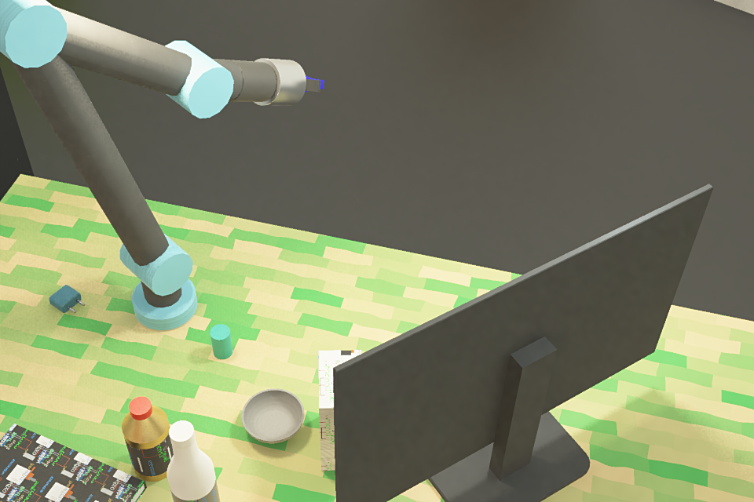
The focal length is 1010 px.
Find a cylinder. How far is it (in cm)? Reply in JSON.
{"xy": [221, 341], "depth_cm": 156.0}
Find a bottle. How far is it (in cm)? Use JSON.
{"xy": [148, 439], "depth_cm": 136.9}
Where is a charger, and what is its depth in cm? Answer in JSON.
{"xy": [65, 299], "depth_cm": 164.7}
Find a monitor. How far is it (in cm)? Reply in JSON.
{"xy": [506, 370], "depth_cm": 128.7}
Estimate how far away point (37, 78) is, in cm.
120.2
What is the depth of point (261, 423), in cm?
150.8
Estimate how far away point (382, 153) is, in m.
2.904
